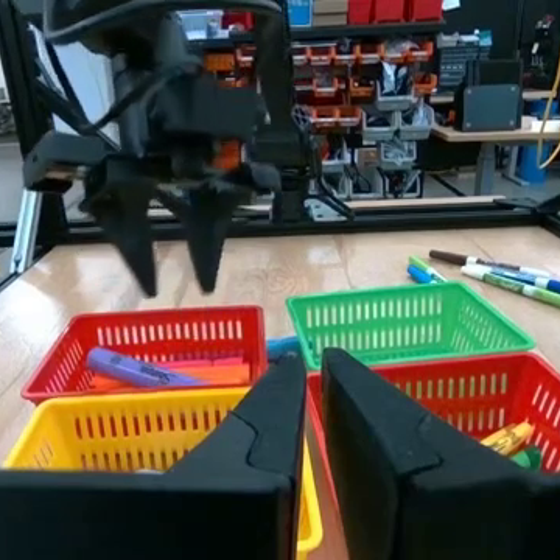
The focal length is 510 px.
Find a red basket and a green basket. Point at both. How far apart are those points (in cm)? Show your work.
Red basket: at (213, 333), depth ≈ 41.2 cm
Green basket: at (403, 324), depth ≈ 42.9 cm
Difference across the image ≈ 15.8 cm
Depth difference = 42.9 - 41.2 = 1.7 cm
Straight-line distance = √(difference across the image² + depth difference²) = √(15.8² + 1.7²) = 15.9 cm
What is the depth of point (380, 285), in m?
0.570
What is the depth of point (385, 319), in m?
0.427
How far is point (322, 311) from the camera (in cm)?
42.1
